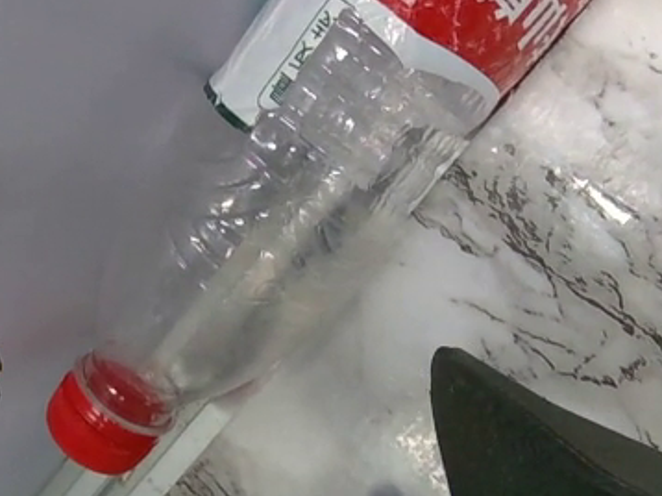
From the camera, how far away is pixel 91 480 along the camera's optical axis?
0.242 meters

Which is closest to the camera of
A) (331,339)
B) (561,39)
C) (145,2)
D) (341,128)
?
(145,2)

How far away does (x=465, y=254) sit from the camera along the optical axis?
189 mm

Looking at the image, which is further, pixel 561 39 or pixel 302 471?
pixel 302 471

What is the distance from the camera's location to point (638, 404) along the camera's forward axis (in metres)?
0.174

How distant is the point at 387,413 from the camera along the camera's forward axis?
0.641 feet

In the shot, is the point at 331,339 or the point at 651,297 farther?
the point at 331,339

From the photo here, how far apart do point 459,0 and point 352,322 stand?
0.090m

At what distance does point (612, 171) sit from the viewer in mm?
177

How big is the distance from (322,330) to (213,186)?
58mm

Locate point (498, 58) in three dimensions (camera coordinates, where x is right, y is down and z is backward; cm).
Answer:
(3.4, -3.9, -15.7)

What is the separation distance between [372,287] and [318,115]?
60 millimetres

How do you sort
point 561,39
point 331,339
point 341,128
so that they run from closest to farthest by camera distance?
point 341,128, point 561,39, point 331,339

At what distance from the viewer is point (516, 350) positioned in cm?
18.4

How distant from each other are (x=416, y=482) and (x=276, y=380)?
0.156ft

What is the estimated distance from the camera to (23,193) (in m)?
0.147

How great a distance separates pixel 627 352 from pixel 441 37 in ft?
0.279

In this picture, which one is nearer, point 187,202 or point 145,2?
point 145,2

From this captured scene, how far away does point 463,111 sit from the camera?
0.166 meters

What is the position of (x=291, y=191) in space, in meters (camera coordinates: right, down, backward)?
(-0.009, -0.012, -0.161)

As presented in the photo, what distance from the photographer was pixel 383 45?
0.147 m

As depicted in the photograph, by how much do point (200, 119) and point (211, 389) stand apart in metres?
0.075

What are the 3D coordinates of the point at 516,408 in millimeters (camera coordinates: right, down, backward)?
(27, 24, -110)
